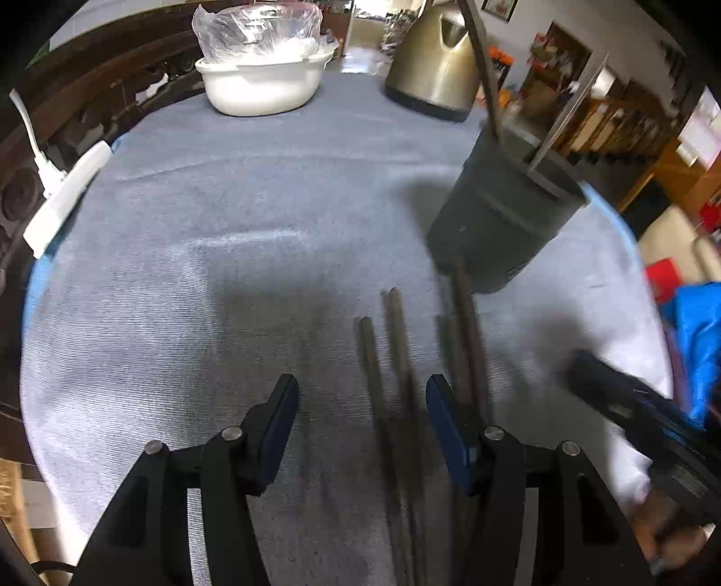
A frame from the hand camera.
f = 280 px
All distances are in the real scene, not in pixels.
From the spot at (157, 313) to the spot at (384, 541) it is 179 millimeters.
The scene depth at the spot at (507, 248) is 149 millimeters.
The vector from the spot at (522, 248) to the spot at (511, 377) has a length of 84 millimeters.
